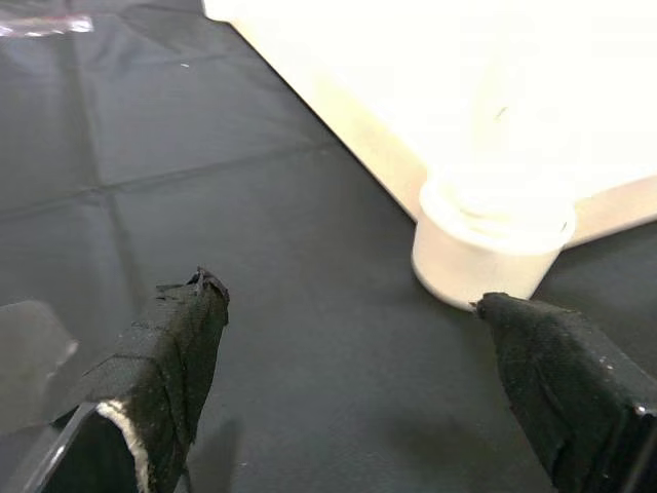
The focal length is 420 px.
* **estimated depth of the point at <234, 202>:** 9 in
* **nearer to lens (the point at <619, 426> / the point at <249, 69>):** the point at <619, 426>
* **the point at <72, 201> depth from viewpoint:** 9 in
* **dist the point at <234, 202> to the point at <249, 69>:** 8 in
